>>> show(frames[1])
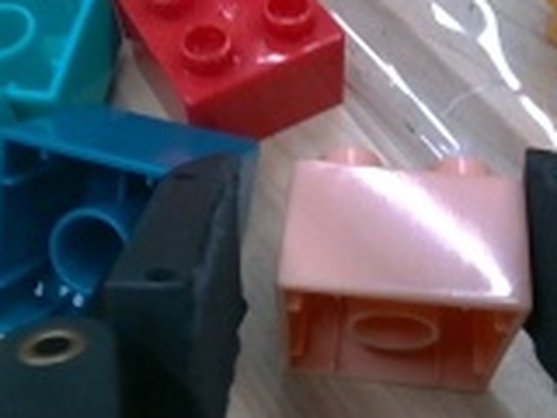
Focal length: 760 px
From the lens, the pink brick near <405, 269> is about 84 millimeters away.
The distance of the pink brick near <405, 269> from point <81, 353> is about 36 millimeters.
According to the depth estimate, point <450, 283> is 83 millimeters from the camera.
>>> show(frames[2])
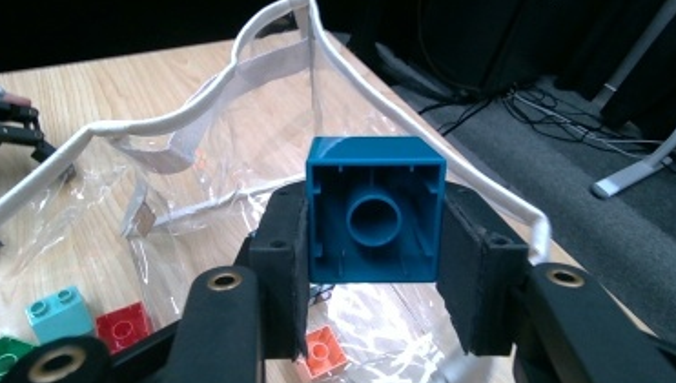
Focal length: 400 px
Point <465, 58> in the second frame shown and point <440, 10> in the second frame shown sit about 210 millimeters from each other.
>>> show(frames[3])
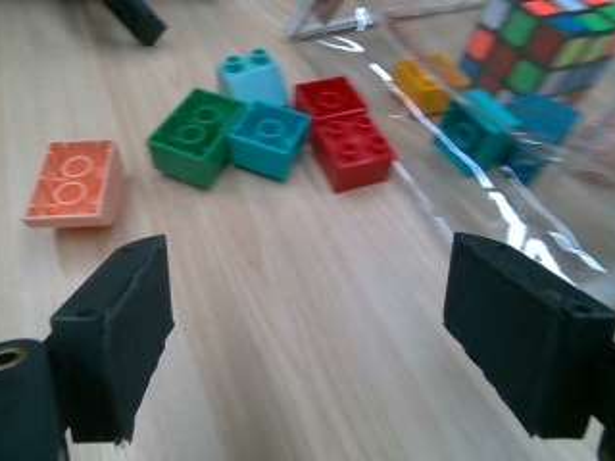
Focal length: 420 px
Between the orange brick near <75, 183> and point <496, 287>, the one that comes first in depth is point <496, 287>.
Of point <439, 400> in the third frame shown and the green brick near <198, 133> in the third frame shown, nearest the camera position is point <439, 400> in the third frame shown.
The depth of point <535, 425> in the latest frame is 76 millimeters.
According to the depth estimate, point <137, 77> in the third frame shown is 260 millimeters from the camera.
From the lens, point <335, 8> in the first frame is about 160 millimeters away.
